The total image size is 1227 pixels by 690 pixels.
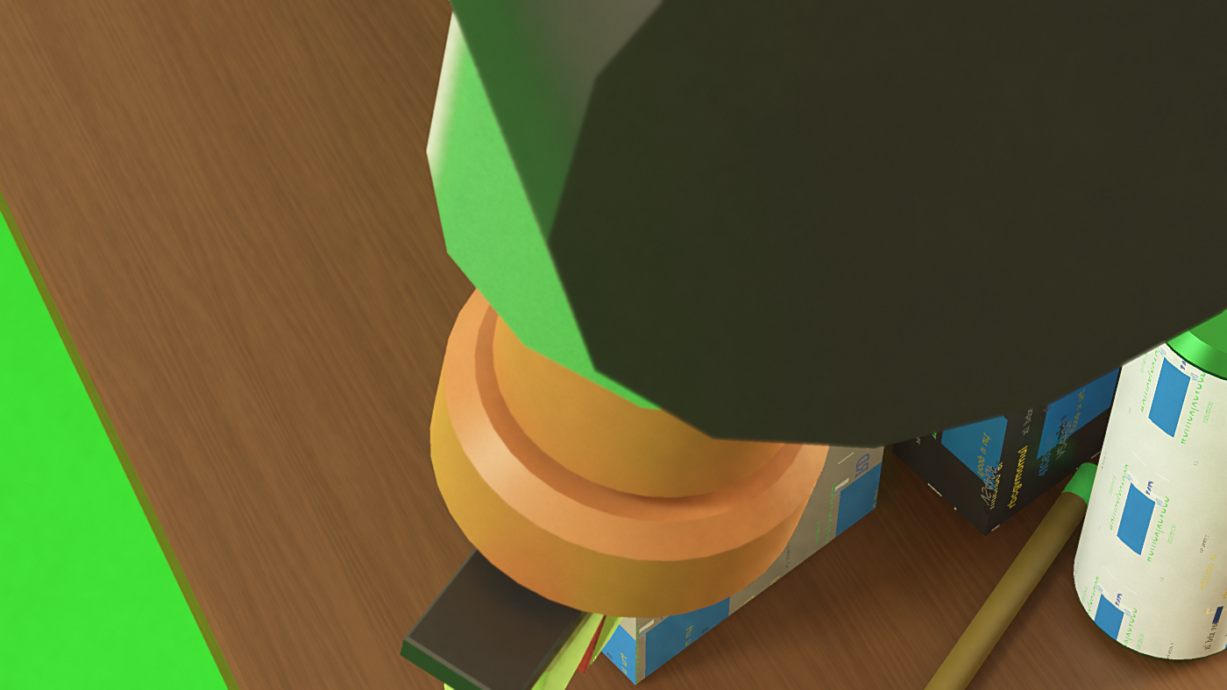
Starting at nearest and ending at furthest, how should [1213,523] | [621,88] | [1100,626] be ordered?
[621,88], [1213,523], [1100,626]

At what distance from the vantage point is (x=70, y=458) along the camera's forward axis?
1542 millimetres

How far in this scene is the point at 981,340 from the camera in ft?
0.948

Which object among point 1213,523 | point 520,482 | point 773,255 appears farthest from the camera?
point 1213,523

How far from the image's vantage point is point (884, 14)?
0.797 feet

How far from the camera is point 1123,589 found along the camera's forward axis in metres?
0.702

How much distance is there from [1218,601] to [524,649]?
35.6 centimetres

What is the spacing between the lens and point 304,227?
2.704ft

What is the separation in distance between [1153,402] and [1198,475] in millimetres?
24

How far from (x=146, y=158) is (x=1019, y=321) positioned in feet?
1.943

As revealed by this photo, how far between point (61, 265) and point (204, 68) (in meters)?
0.095

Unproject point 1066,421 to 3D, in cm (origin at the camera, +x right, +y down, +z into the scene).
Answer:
(12.9, 2.2, 73.3)

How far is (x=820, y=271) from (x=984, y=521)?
19.06 inches

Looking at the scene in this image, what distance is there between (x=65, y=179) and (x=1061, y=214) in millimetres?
608

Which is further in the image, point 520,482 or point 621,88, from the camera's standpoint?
point 520,482

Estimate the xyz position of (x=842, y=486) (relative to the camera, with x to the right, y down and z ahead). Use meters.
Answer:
(0.065, 0.040, 0.728)

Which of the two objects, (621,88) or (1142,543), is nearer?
(621,88)

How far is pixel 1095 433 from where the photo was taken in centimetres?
75.4

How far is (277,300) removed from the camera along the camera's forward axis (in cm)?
80.5

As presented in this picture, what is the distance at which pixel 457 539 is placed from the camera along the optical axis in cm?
74.8

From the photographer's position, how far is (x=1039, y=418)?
2.356ft

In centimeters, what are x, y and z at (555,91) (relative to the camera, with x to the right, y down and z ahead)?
(-0.6, -2.4, 24.8)
